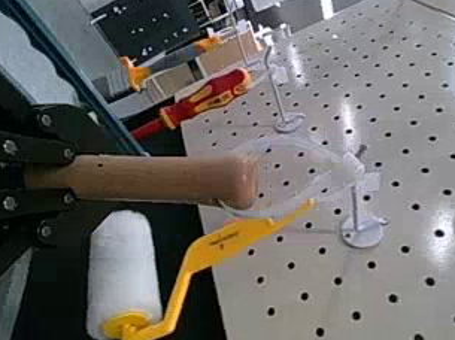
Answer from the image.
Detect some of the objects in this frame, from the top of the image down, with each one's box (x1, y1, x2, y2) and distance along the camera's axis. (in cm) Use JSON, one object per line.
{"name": "orange handled tool", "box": [92, 36, 221, 103], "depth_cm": 46.8}
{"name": "white pegboard hook", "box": [264, 45, 306, 133], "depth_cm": 39.1}
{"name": "orange handled tool", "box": [133, 69, 251, 140], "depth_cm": 32.7}
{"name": "white pegboard hook", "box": [339, 145, 388, 248], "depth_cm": 26.7}

